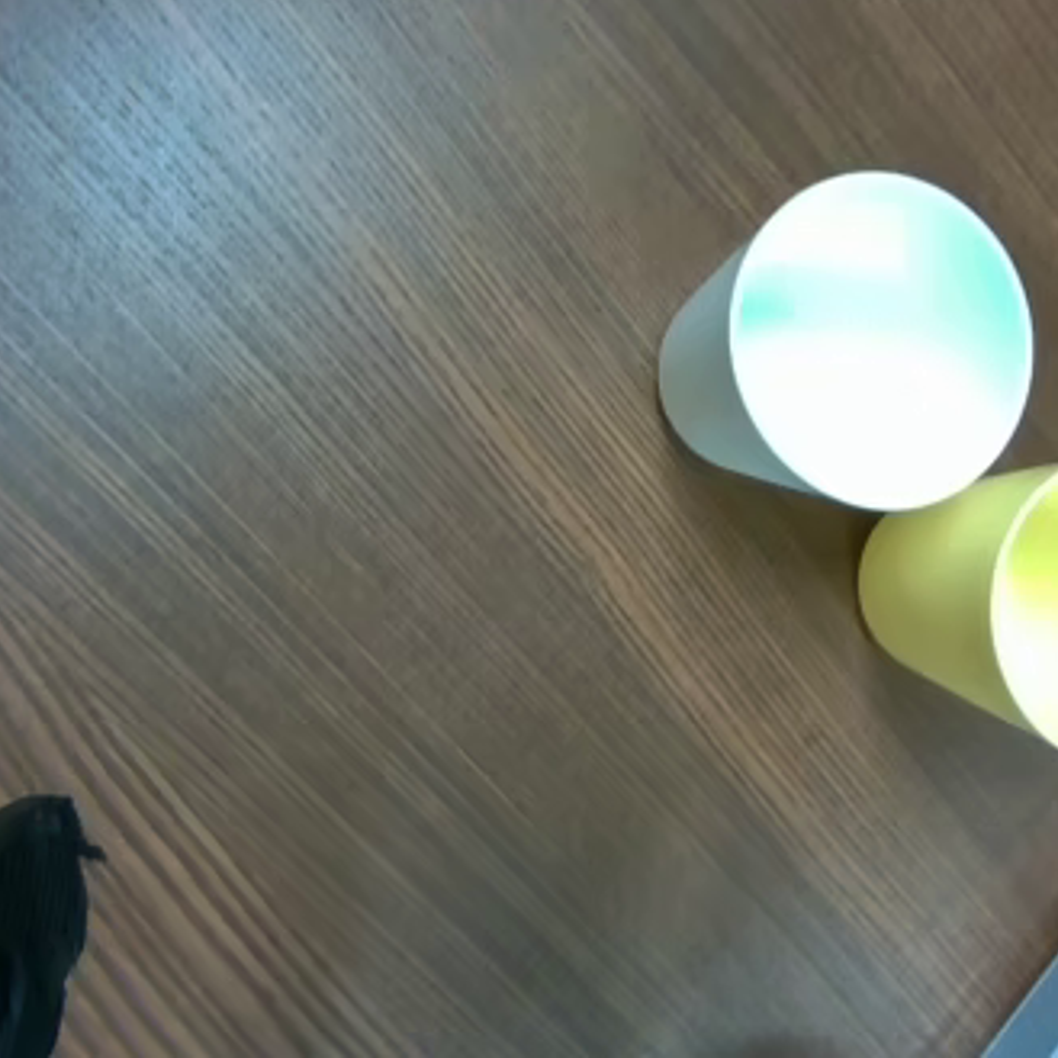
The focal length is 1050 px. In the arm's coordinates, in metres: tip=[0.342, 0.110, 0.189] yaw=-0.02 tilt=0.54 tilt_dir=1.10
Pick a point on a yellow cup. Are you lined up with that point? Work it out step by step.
Yellow cup: at (1056, 590)
Spot straight below the gripper: (402, 618)
Offset right in the picture ≈ 0.190 m
Offset up in the picture ≈ 0.009 m
Picture right, in the arm's axes = (cos(yaw), sin(yaw)) = (cos(-0.02), sin(-0.02)) = (1.000, -0.020)
Picture up, in the arm's axes = (-sin(yaw), cos(yaw)) = (0.020, 1.000)
Move = offset right * picture right + offset up * picture up = 0.190 * (1.000, -0.020) + 0.009 * (0.020, 1.000) = (0.190, 0.005) m
New position = tip + move = (0.342, 0.110) + (0.190, 0.005) = (0.532, 0.115) m
Distance to move = sqrt(0.190^2 + 0.005^2) = 0.190 m
Lined up (within 0.02 m)? 0.190 >= 0.02, so no
